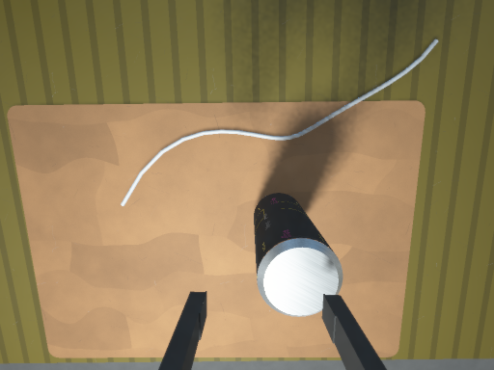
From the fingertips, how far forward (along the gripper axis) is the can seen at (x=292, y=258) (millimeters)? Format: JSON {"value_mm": 21}
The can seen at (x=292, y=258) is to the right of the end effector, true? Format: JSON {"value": true}
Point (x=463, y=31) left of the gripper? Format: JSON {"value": false}
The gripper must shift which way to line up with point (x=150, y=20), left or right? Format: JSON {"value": "left"}
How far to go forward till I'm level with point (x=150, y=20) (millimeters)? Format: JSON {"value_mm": 147}
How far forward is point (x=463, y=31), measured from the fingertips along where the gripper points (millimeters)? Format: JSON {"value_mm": 147}
